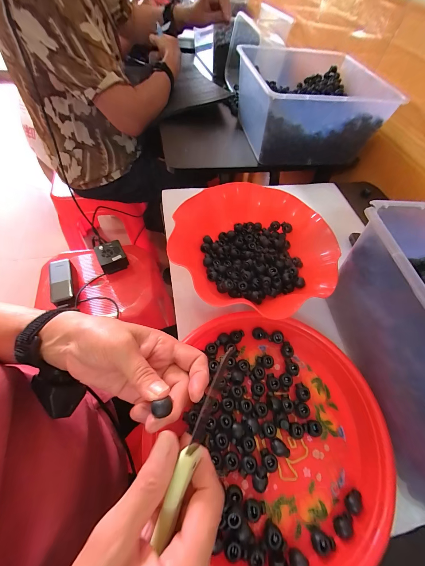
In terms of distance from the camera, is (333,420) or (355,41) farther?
(355,41)

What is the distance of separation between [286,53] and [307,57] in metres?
0.056

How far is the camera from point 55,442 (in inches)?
9.41

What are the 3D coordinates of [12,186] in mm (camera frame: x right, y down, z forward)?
(-1731, -836, 2014)

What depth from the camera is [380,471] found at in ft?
0.742

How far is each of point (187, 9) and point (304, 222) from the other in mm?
737

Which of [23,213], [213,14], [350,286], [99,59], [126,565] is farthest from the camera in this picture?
[23,213]

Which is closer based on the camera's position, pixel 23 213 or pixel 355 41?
pixel 355 41

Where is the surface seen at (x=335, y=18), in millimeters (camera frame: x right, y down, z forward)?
(337, -724, 637)

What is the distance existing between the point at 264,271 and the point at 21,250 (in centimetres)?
226.1

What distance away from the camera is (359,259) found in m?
0.273

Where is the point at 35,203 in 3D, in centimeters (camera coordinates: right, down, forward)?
(-148.2, -67.1, 195.3)

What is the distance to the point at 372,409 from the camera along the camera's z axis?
0.830 feet

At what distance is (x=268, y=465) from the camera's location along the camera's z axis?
0.743 ft

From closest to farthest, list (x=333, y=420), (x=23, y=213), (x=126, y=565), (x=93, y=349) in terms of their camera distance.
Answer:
(x=126, y=565) → (x=93, y=349) → (x=333, y=420) → (x=23, y=213)

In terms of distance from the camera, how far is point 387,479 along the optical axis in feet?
0.724

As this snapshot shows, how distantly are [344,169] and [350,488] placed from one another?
25.53 inches

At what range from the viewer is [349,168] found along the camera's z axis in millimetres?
601

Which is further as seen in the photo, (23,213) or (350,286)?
(23,213)

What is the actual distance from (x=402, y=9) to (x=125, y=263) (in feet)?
2.743

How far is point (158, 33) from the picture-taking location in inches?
26.93

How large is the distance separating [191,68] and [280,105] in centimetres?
59.1

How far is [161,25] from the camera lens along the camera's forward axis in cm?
69.8
